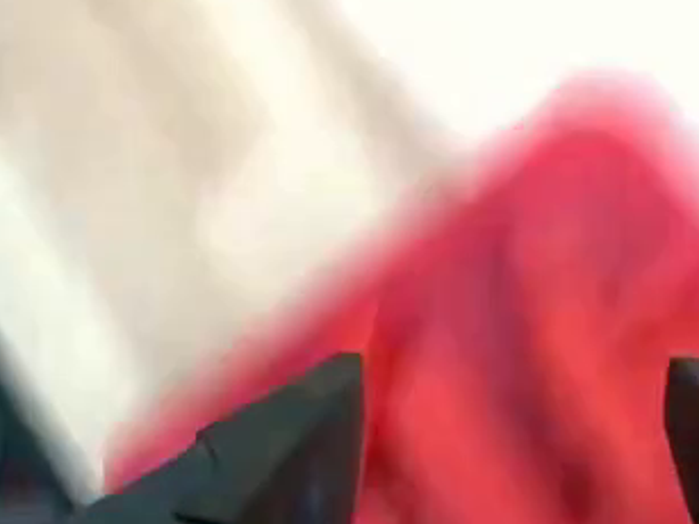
Query: How much farther away does point <146, 222> sit than point <217, 470> in cm? Leave out the unit.
Result: 20.6
Query: How much farther away does point <160, 42> sit than point <609, 290> in cm? Leave out the unit.
Result: 4.3
Query: What distance is point <190, 203> from the camera at in cm? Leave out the unit.
Result: 27.2
Query: What's the range from the camera to point <495, 12> in cm? Leave out the unit.
Result: 24.2
Query: depth from camera for point <149, 140>
Answer in cm. Leave out the unit.
Result: 27.4
Query: What's the distance between point <609, 290> and point <495, 12> in cm? Leave out the unit.
Result: 10.0
Query: Calculate the distance from point <146, 222> to point <160, 42>. Answer in cm. Leave out the unit.
Result: 6.4
